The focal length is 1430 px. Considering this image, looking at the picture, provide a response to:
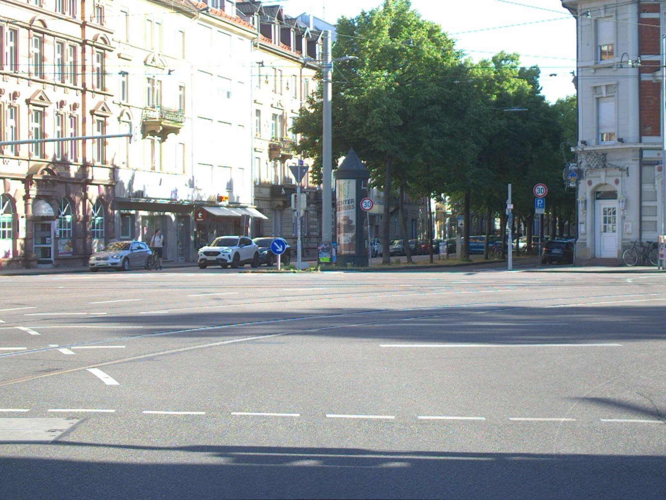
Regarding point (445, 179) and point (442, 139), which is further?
point (445, 179)

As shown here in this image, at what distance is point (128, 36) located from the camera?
76857 mm

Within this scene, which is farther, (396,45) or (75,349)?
(396,45)

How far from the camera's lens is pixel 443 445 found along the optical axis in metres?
9.67

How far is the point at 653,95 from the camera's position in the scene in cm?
5759

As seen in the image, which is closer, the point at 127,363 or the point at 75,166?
the point at 127,363

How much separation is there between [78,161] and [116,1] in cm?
955

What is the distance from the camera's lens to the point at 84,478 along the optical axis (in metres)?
8.25

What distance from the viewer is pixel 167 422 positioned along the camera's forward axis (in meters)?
10.5

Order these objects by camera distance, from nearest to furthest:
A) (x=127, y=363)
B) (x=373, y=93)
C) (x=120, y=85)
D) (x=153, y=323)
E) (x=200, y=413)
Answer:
(x=200, y=413)
(x=127, y=363)
(x=153, y=323)
(x=373, y=93)
(x=120, y=85)

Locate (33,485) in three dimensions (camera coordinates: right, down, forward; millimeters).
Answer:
(-1672, 1307, 7970)

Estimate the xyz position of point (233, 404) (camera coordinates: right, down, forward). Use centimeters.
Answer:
(-81, 125, 1165)

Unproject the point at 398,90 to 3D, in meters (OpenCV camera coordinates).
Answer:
(3.01, -7.32, 66.10)

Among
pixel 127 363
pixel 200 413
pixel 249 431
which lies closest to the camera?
pixel 249 431

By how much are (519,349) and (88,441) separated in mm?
8392

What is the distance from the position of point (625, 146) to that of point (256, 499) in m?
52.2

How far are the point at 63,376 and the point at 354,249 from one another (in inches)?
2048

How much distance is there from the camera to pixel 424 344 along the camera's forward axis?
1727cm

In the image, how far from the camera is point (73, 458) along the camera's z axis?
8.75 meters

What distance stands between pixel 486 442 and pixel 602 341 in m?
8.28

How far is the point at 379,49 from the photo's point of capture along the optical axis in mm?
67994

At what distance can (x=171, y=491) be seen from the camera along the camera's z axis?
26.0 feet

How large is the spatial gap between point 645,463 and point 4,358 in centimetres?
808
